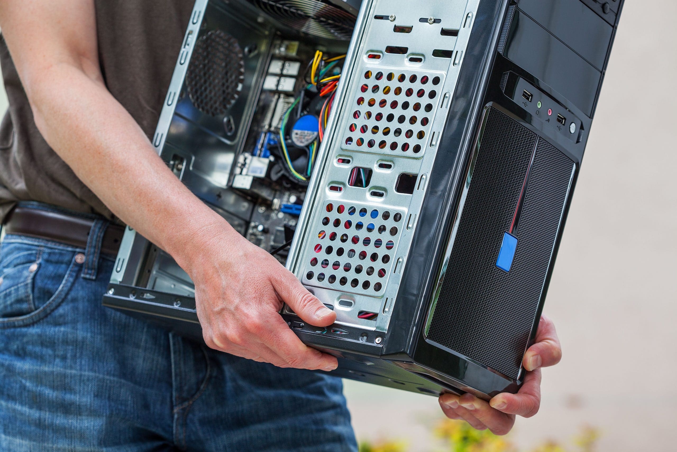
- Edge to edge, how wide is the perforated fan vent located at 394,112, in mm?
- around 78 mm
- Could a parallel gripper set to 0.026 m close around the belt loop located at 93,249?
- yes
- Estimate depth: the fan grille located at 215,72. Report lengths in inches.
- around 39.2 in
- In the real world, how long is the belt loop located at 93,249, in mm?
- around 59 mm
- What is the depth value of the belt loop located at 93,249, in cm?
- around 95.8 cm
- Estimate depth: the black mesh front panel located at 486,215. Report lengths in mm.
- around 772 mm
